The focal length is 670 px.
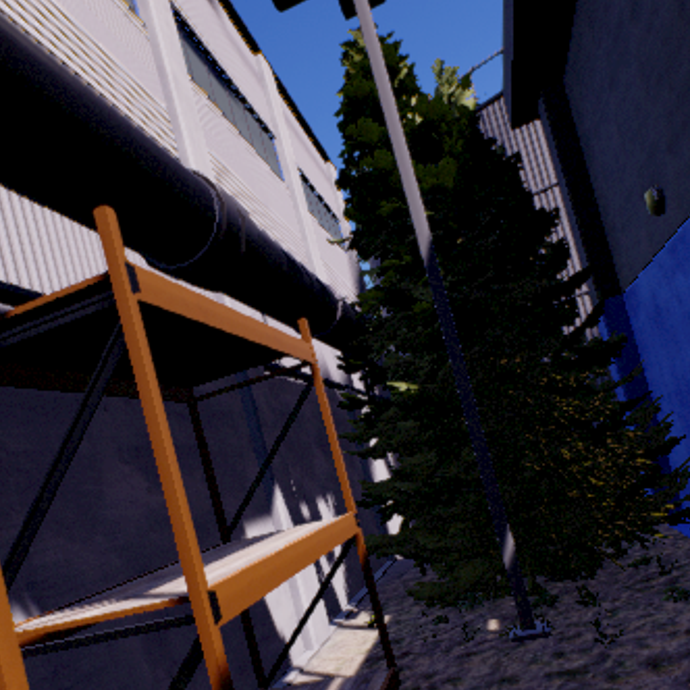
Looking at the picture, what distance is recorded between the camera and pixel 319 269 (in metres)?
19.8

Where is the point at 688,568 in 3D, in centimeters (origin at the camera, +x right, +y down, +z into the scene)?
(530, 352, 1038)

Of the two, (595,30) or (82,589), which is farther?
(595,30)

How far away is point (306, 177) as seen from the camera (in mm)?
23405

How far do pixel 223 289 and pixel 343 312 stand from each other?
501 centimetres

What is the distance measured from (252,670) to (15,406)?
494cm

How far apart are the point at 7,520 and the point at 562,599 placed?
8.41 m

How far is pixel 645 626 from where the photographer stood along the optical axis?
809 centimetres

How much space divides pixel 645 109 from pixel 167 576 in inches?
393

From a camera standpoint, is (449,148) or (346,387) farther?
(346,387)

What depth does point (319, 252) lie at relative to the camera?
809 inches

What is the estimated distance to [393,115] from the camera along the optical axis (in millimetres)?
10081

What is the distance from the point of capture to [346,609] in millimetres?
12836

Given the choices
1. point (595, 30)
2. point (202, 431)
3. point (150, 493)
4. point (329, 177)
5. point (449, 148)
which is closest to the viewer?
point (150, 493)

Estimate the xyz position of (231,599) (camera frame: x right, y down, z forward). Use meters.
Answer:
(-0.78, 1.74, 4.25)

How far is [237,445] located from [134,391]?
3107 millimetres

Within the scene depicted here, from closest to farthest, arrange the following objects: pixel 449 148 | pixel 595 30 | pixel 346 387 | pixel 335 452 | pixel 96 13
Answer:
pixel 335 452 < pixel 96 13 < pixel 449 148 < pixel 595 30 < pixel 346 387

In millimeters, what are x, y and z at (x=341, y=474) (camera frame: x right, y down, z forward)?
(-61, 1683, 8323)

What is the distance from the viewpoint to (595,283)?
16.0 m

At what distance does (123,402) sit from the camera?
7440 millimetres

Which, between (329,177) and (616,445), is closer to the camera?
(616,445)

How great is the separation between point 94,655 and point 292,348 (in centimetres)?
390

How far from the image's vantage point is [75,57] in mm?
9223
